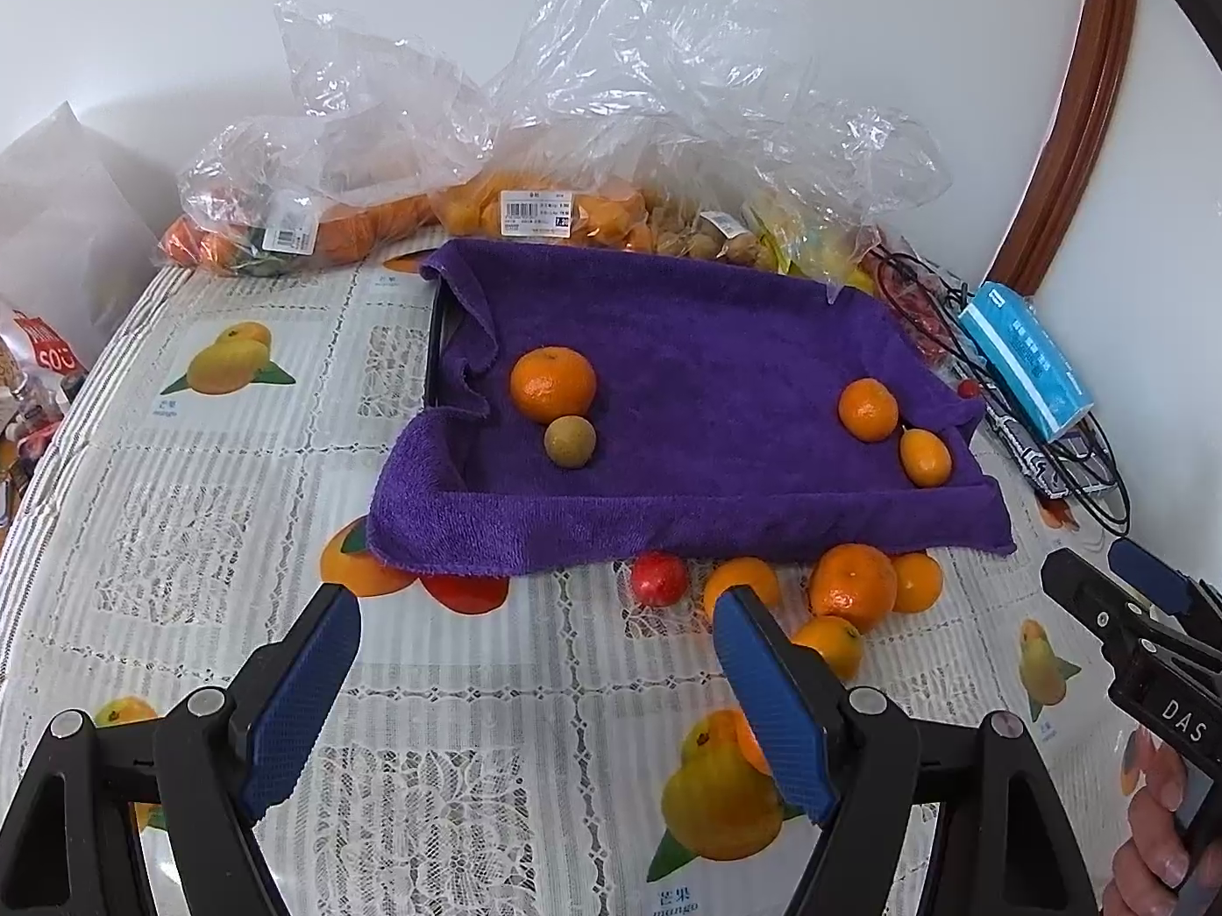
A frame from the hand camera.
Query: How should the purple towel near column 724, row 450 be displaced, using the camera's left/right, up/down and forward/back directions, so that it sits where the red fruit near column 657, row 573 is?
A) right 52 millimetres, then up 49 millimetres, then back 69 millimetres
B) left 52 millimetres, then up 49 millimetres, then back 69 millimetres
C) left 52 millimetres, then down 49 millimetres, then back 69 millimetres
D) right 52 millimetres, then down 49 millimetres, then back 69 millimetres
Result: C)
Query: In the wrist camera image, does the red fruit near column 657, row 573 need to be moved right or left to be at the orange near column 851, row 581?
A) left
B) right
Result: B)
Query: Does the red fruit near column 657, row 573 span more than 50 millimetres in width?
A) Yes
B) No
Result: B)
